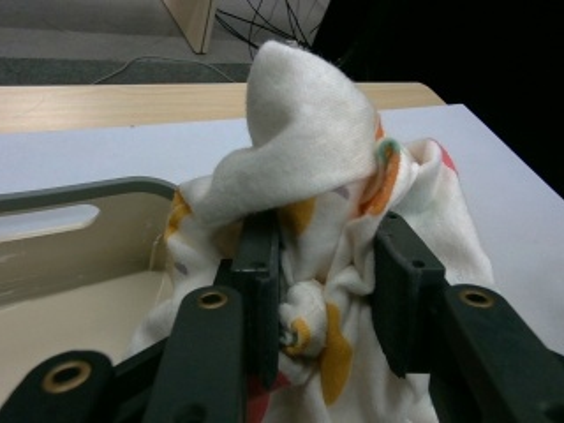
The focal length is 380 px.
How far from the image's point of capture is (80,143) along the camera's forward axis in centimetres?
38.3

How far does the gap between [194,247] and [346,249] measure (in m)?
0.041

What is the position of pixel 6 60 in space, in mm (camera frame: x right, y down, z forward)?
(-999, -547, 1394)

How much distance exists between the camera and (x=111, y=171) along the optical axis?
369mm

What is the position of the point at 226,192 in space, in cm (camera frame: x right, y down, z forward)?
(-1.4, -0.5, 9.6)

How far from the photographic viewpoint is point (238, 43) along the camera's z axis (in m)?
1.954

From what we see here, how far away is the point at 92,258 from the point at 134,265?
0.032m

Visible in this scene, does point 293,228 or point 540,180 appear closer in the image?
point 293,228

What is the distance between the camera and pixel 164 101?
19.16 inches

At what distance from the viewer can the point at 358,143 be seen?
92 millimetres

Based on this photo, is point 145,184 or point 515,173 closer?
point 145,184

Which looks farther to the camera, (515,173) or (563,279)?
(515,173)

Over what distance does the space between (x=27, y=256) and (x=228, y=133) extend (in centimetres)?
26.4

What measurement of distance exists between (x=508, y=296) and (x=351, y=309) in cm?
41.7

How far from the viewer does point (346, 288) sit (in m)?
0.090

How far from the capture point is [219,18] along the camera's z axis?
1.999 metres

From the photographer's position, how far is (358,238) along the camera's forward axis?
90 mm

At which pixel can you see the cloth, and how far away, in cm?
(312,150), 8.8 cm
